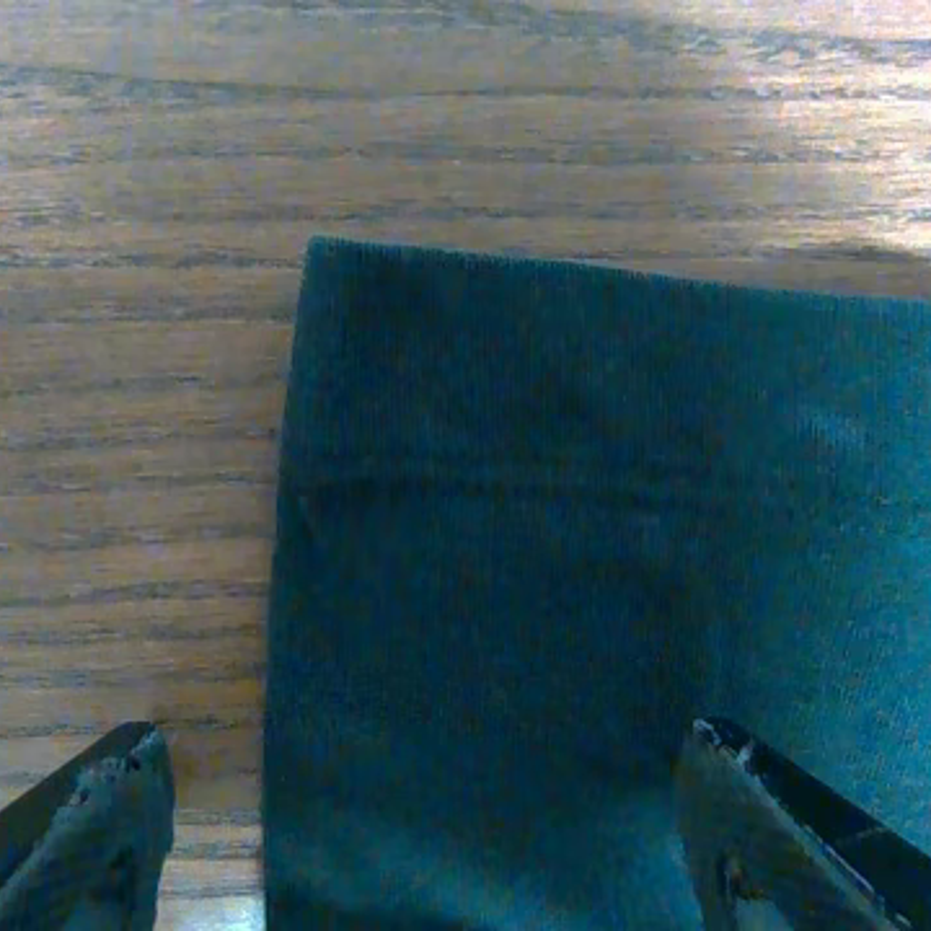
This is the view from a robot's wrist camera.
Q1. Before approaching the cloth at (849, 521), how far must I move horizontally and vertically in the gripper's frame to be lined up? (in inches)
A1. Right 2.0 in, up 0.9 in.

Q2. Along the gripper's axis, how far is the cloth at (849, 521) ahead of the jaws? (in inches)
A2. 0.7 in.

